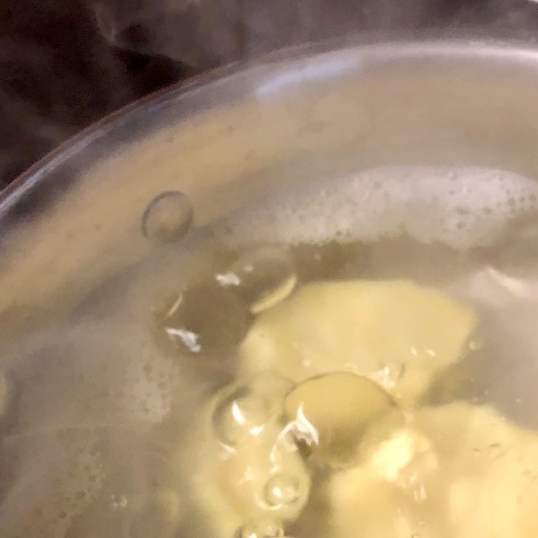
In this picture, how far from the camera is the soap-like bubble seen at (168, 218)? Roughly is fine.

Around 37 cm.

